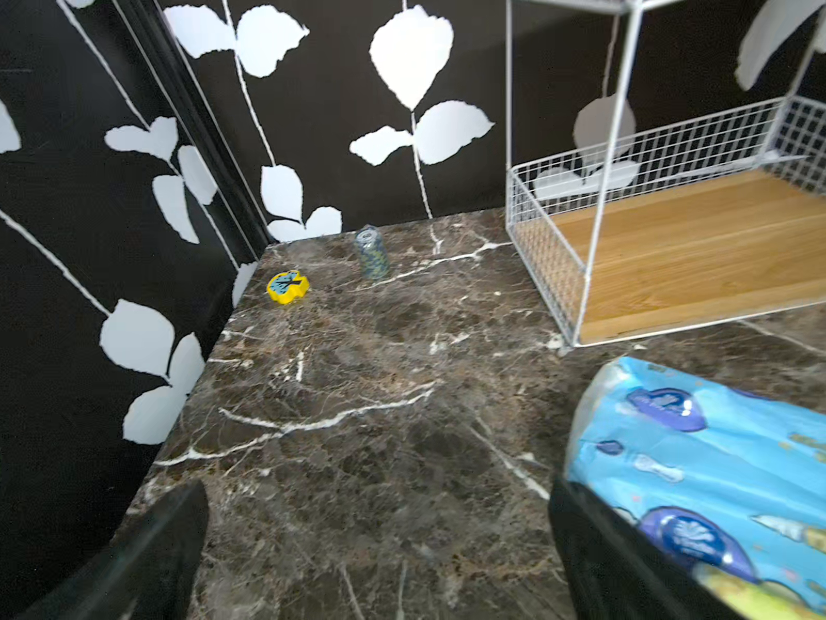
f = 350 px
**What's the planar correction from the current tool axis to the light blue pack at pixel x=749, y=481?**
The alignment correction needed for the light blue pack at pixel x=749, y=481 in the gripper's frame is 8.3 inches right and 3.5 inches down.

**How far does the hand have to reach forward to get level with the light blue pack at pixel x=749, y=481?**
2.8 inches along the approach axis.

